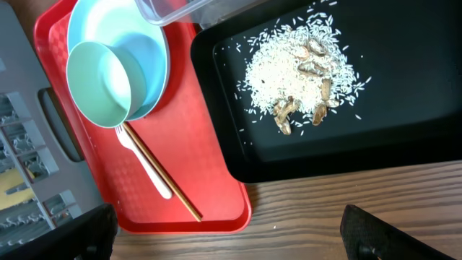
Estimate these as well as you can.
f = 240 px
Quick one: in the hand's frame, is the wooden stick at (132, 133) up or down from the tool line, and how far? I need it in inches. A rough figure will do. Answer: 4 inches down.
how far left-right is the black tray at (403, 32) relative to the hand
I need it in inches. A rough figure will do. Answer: 7 inches to the right.
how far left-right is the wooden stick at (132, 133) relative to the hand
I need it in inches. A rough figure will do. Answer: 6 inches to the left.
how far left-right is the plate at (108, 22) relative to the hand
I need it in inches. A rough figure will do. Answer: 7 inches to the left.
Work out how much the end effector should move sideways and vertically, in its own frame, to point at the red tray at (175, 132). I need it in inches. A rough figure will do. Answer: 3 inches to the left and 3 inches down.
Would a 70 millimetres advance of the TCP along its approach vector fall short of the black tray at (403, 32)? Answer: Yes.
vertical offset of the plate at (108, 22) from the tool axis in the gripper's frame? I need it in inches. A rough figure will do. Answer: 3 inches up.
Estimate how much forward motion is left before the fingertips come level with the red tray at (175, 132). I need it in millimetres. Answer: 249 millimetres.
